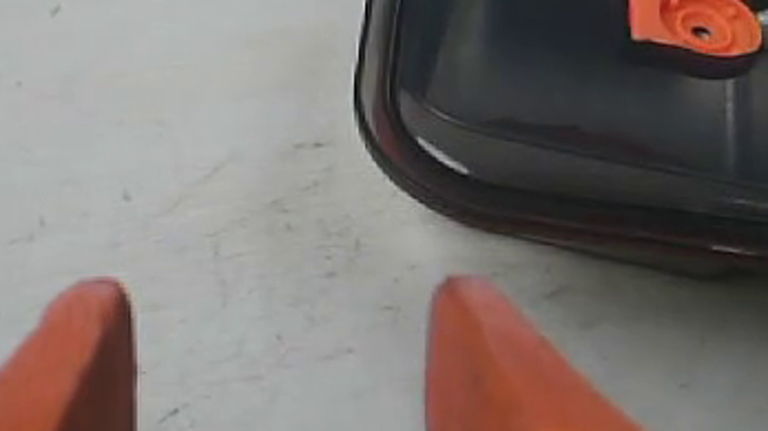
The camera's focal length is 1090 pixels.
Query: If a detector's box slid from the dark smoky lid at <536, 69> onto the orange valve at <696, 18> by mistake, did it slide left or right?
Result: right
Query: Measured horizontally, which is nearer the right border of the photo: the dark smoky lid at <536, 69> or the orange valve at <696, 18>?
Result: the orange valve
